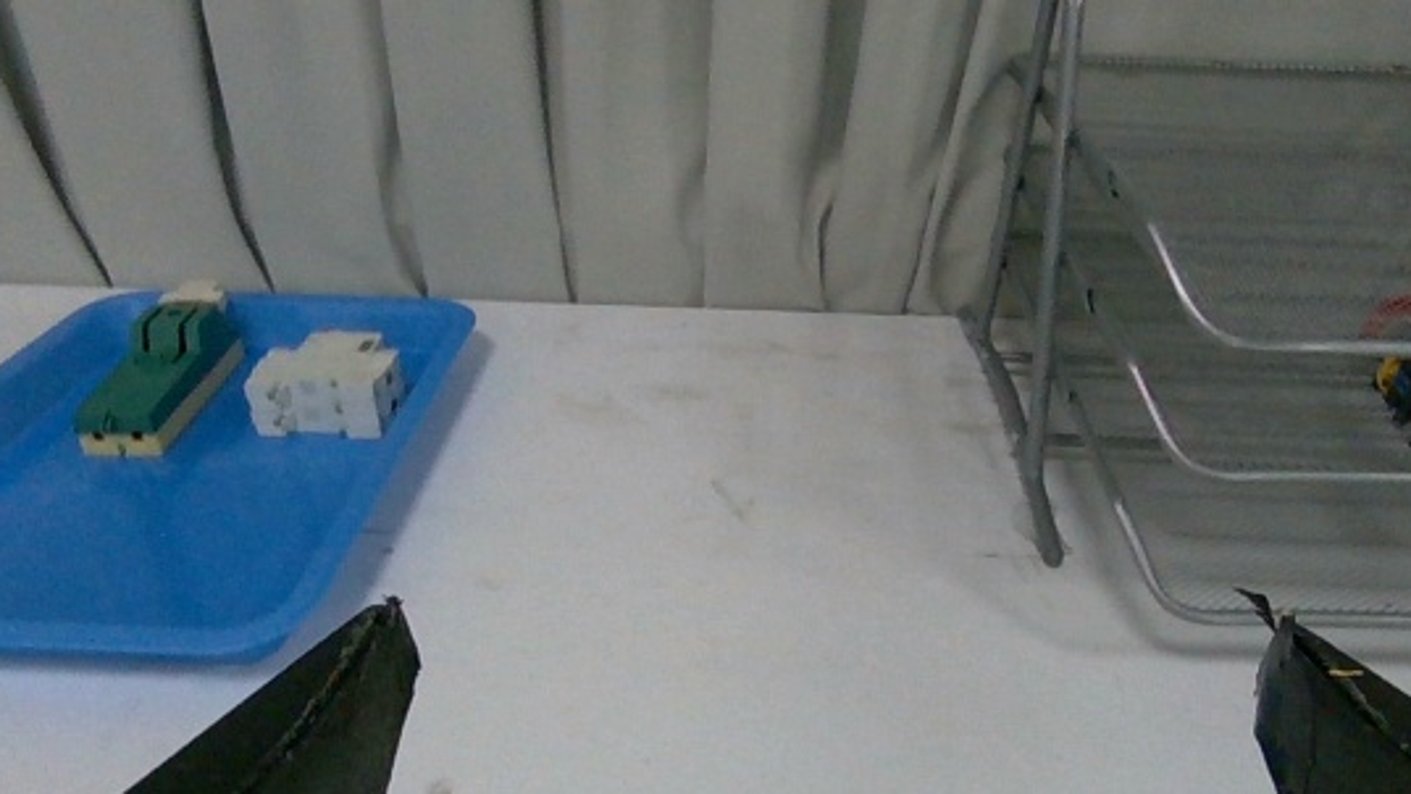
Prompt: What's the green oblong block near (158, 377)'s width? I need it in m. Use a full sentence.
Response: Width-wise, the green oblong block near (158, 377) comes in at 0.056 m.

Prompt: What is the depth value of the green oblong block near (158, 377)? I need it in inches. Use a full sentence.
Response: Along the camera's viewing axis, the green oblong block near (158, 377) is 23.4 in out.

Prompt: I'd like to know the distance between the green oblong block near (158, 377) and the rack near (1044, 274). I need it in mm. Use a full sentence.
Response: As the crow flies, the green oblong block near (158, 377) to the rack near (1044, 274) is 492 mm.

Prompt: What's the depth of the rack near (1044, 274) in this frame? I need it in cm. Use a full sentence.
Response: The z-distance from the camera to the rack near (1044, 274) is 53.7 cm.

